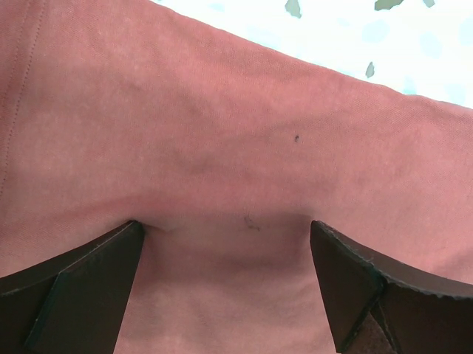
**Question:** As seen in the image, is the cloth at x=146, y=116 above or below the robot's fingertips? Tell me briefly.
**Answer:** The cloth at x=146, y=116 appears above the robot's fingertips in the image.

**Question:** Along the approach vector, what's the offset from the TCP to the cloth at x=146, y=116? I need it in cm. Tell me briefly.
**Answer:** Along the tool axis, the cloth at x=146, y=116 sits beyond the tool tip by 4.0 cm.

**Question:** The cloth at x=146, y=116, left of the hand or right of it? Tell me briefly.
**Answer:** In this image, the cloth at x=146, y=116 sits on the gripper's left.

